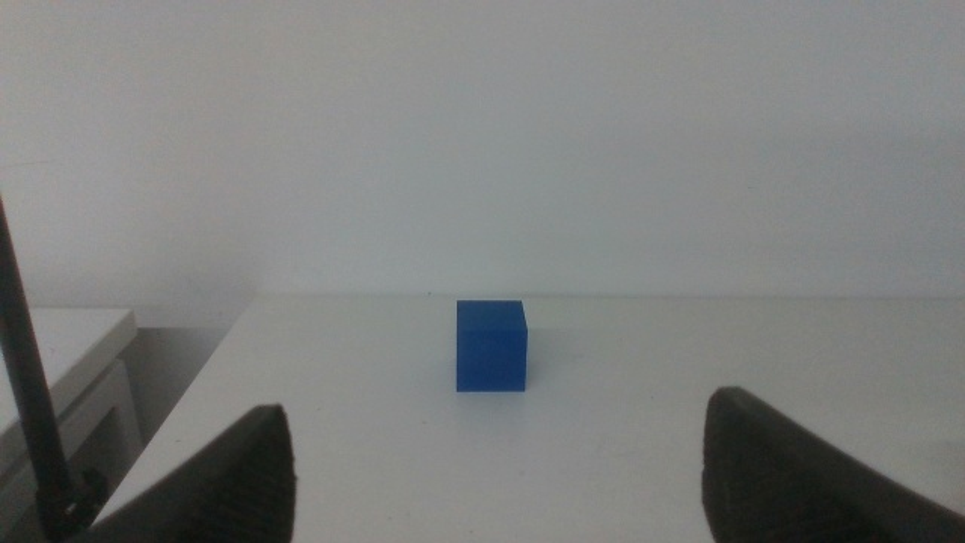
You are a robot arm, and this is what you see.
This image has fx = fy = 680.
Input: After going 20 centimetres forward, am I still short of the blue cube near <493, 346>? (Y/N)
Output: Y
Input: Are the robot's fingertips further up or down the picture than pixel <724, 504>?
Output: up
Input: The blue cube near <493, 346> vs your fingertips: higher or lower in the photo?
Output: higher
